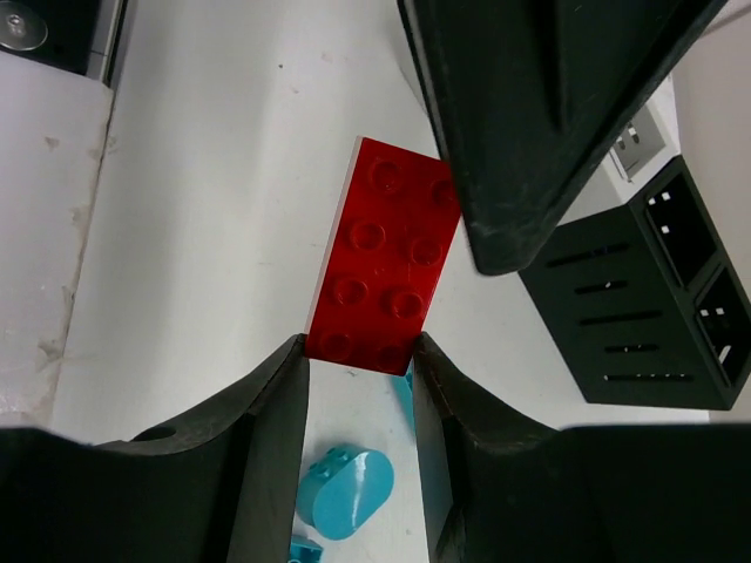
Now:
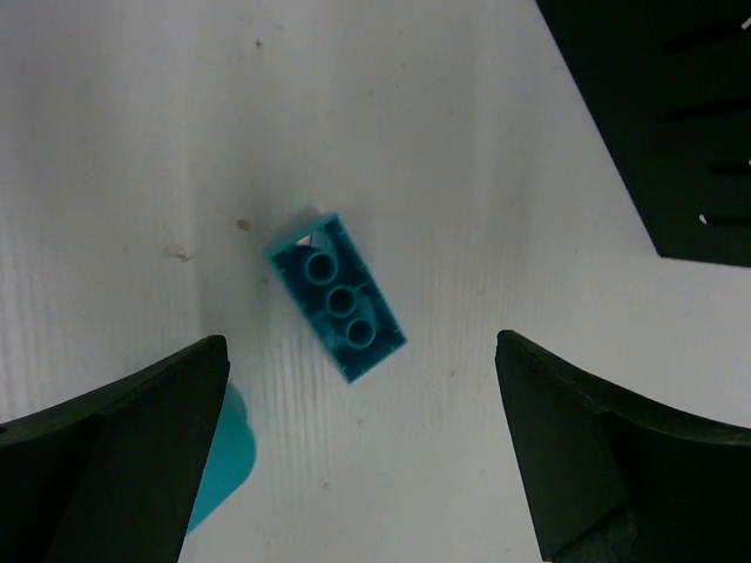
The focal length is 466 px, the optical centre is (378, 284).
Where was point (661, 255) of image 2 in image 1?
[587, 402]
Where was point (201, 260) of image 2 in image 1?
[359, 377]
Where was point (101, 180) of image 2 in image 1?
hidden
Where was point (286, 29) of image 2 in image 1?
hidden
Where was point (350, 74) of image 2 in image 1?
hidden
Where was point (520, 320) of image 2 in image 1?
hidden
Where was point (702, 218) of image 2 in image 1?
[605, 377]
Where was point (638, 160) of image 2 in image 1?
[569, 344]
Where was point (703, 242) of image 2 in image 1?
[608, 392]
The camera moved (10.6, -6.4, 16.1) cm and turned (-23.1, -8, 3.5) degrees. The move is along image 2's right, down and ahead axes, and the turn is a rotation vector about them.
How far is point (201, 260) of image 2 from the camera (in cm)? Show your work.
Same point in image 1: (359, 377)
Lens distortion: small
With the camera's turn undone = (359, 377) rotated by (23.1, 8, -3.5) degrees = (425, 185)
Disparity in x = 425 - 201 = 224 px
Pixels from centre = 425 - 378 = 47 px
Depth = (focal length * move right - pixels from centre * move ahead) / disparity = (466 * 10.6 - 47 * 16.1) / 224 = (4939.6 - 756.7) / 224 = 4182.9 / 224 = 18.7 cm
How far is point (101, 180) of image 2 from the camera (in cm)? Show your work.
Same point in image 1: hidden, so can't triangulate
Depth by eye ~ 16.7 cm
